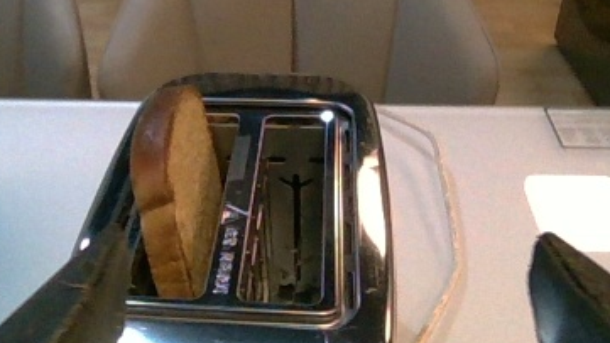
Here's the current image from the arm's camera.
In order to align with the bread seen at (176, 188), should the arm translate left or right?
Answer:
left
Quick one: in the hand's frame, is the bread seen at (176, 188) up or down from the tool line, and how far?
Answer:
down: 12.7 centimeters
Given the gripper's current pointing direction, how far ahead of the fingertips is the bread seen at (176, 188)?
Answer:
18.2 centimeters
